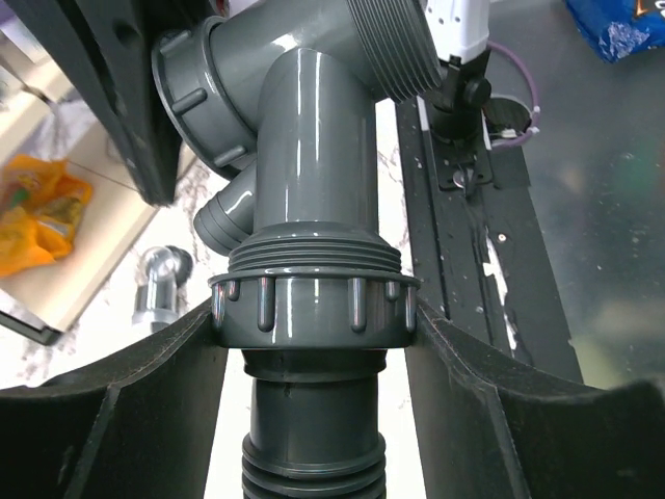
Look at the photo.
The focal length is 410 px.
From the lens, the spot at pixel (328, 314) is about 10.7 centimetres away.
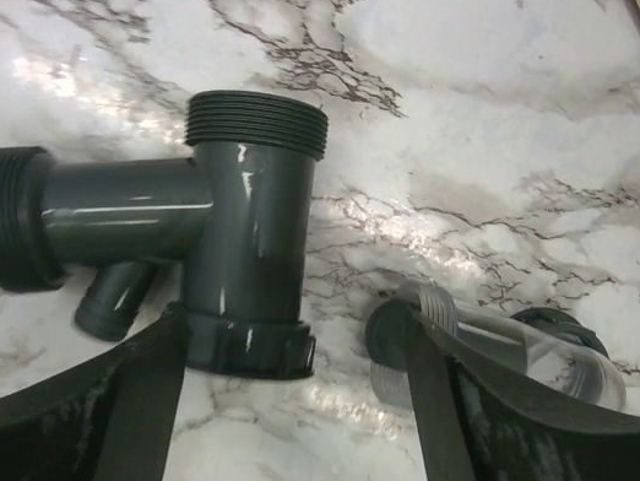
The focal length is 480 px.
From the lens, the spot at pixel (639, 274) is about 26.8 centimetres away.
